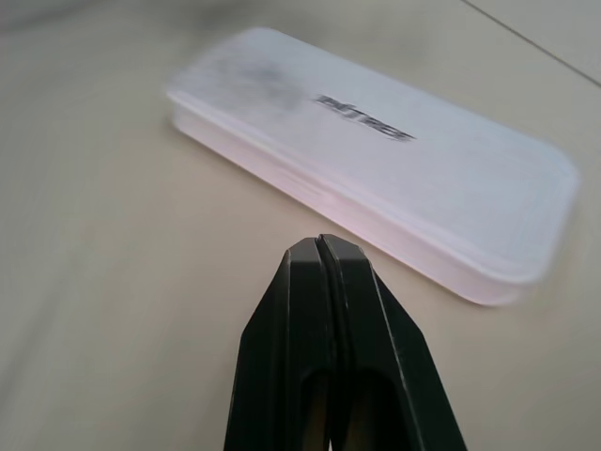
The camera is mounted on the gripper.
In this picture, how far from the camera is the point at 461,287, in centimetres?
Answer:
12.8
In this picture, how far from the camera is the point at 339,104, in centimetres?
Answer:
15.4
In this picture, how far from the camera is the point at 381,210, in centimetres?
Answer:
12.6
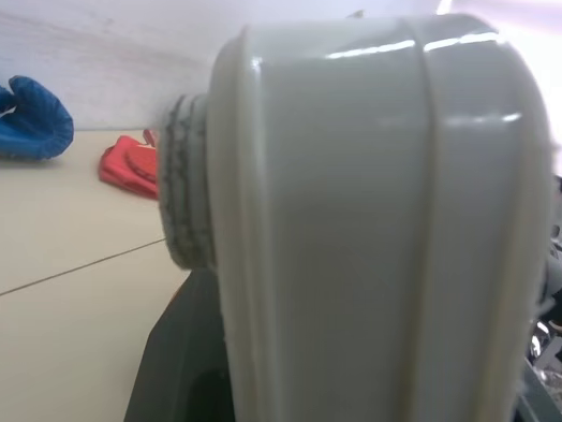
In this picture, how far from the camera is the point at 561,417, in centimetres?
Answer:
6.5
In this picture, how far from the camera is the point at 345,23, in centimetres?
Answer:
6.2
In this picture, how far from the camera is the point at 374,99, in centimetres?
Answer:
5.3
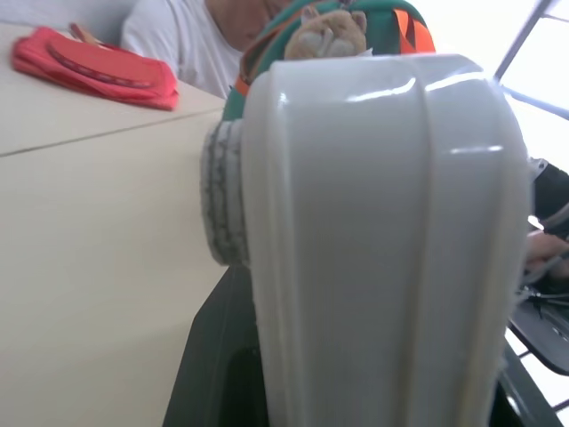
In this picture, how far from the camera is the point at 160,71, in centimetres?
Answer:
55.1
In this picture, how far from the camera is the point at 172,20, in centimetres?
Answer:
77.9
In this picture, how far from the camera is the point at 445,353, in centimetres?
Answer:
6.0
